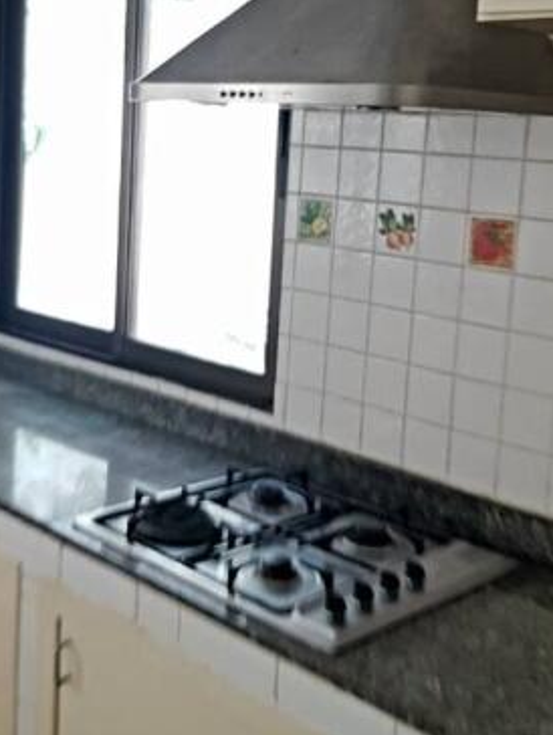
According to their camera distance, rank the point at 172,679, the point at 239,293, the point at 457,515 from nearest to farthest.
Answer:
the point at 172,679 < the point at 457,515 < the point at 239,293

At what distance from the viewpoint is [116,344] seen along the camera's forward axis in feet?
8.64

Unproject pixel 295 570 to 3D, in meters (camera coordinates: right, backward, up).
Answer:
(0.03, -1.67, -0.31)

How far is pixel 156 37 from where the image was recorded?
97.7 inches

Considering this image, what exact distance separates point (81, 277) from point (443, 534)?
1270 millimetres

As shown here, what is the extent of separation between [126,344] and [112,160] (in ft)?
1.54

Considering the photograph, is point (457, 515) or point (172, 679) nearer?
point (172, 679)

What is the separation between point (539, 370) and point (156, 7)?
1.29m

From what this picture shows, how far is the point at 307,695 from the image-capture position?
4.82ft

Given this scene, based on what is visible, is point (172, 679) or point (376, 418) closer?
point (172, 679)

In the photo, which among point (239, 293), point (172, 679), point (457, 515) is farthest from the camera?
point (239, 293)

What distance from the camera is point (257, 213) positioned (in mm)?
2351

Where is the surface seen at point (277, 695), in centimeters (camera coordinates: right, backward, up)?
(0, -151, -44)

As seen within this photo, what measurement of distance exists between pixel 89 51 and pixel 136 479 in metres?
1.19

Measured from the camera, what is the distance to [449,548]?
6.12 feet

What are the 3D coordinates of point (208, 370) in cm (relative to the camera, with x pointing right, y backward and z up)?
(-15, -242, -1)

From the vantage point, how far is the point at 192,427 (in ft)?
7.86

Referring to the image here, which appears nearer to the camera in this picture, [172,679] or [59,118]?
[172,679]

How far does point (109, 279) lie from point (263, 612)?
4.32ft

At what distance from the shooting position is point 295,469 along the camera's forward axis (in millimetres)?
2198

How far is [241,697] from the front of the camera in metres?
1.56

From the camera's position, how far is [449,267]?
1939 mm

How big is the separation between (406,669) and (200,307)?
121 cm
